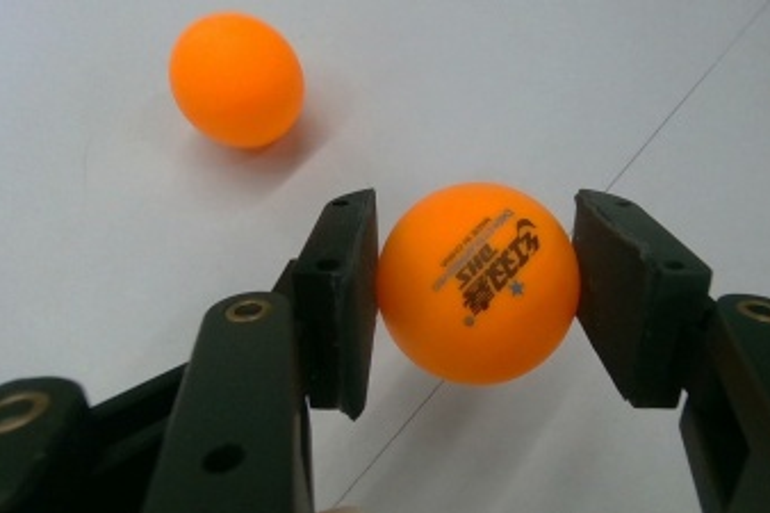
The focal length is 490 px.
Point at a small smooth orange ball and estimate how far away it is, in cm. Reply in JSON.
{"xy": [233, 62], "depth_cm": 14.3}
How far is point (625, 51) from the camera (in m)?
0.199
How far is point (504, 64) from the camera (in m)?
0.193
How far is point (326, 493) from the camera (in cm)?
13.1
